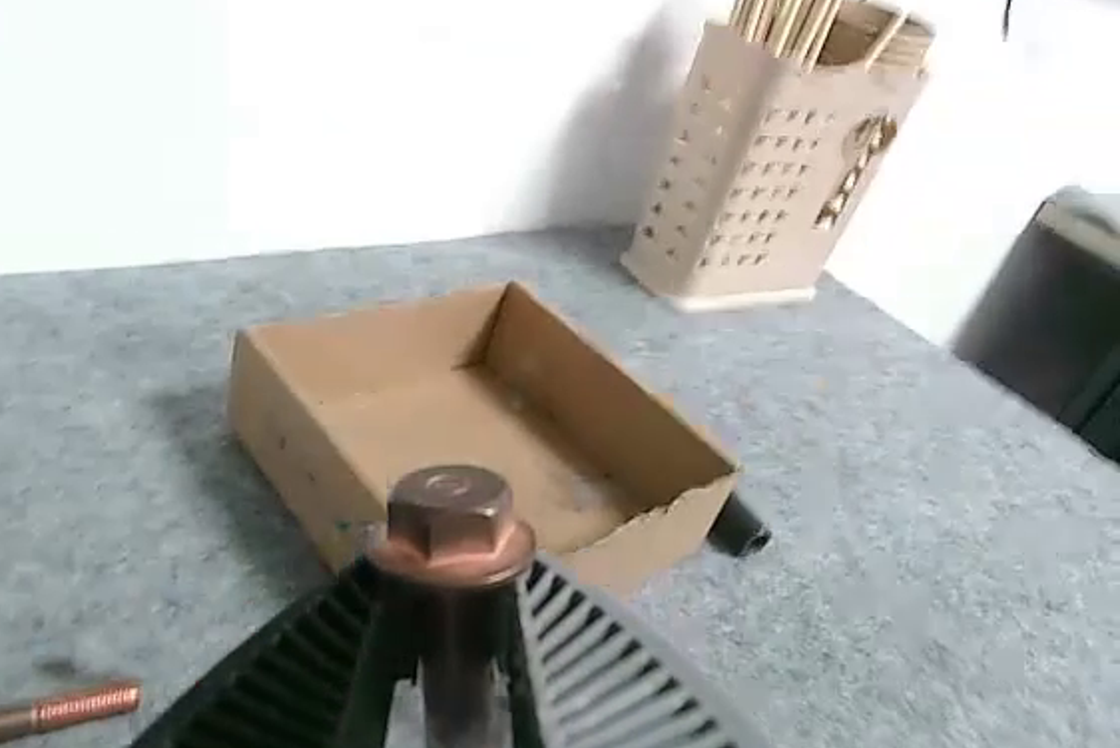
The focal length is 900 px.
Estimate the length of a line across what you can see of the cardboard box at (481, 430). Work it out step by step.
True size ≈ 20.7 cm
Endpoints: (230, 408), (724, 452)
Size in pixels = √((724 − 230)² + (452 − 408)²) = 496 px
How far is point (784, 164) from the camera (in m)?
0.533
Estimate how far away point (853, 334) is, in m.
0.607
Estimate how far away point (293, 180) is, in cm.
49.2
